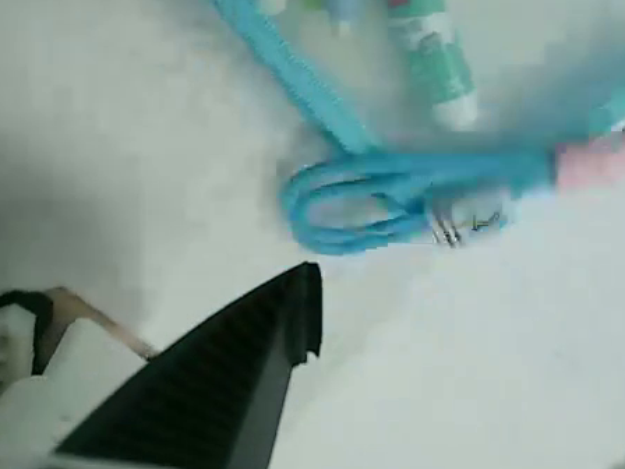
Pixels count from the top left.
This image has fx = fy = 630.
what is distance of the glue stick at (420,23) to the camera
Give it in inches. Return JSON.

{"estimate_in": 8.8}

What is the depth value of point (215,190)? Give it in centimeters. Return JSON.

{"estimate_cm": 23.4}

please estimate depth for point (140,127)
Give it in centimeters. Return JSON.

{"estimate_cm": 22.4}

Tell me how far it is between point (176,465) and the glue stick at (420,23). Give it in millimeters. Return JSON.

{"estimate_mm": 184}

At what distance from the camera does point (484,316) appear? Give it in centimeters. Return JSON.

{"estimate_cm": 26.7}

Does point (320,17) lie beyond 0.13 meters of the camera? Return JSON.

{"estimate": true}

